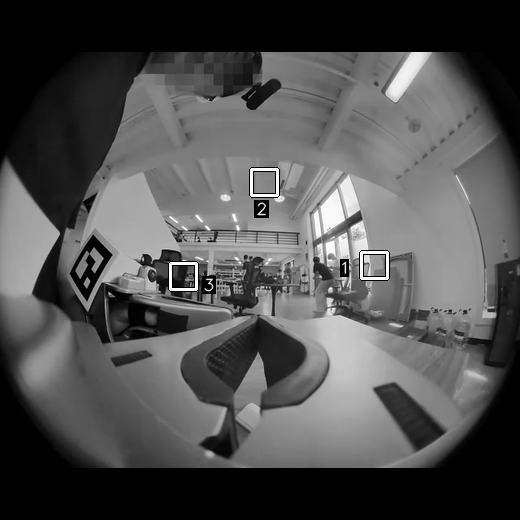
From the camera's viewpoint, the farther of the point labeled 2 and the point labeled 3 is the point labeled 2.
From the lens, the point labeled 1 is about 2.23 m away.
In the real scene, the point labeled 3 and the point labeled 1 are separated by 3.78 m, point to point.
